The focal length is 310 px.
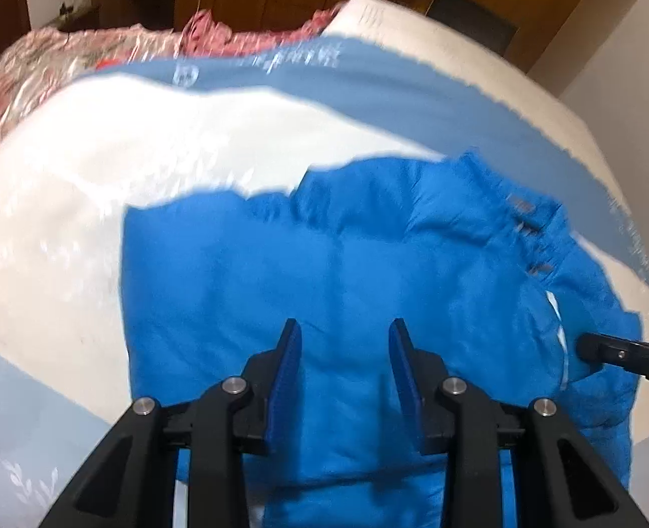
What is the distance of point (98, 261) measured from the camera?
0.169 m

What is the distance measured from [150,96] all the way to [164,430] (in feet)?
1.047

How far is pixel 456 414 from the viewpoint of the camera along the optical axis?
0.220 ft

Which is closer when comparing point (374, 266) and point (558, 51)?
point (374, 266)

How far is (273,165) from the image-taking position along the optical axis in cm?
24.3

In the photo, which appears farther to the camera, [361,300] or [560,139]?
[560,139]

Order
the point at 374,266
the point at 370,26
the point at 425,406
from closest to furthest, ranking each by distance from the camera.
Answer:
the point at 425,406, the point at 374,266, the point at 370,26

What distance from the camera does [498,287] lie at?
0.719 ft

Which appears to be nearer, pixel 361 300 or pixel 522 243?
pixel 361 300

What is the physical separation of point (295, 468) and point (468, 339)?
139mm

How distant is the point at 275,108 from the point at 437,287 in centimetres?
22.9

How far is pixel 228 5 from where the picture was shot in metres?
1.240

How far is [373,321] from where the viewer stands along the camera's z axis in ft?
0.581

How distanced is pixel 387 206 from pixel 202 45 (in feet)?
2.636

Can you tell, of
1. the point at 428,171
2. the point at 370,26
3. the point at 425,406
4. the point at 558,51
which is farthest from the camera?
the point at 558,51

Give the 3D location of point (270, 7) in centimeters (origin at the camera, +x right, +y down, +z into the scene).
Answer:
(-33.7, -143.5, 126.3)

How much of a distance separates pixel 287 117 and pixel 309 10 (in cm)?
160.8

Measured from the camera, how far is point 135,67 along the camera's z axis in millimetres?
268

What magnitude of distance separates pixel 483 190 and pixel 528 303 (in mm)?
116

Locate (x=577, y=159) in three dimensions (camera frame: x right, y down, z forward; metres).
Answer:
(0.594, -0.246, 0.509)

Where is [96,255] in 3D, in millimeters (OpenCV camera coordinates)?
(-160, -4, 171)

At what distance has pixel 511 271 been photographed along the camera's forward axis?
0.765 feet

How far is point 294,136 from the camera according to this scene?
265 mm
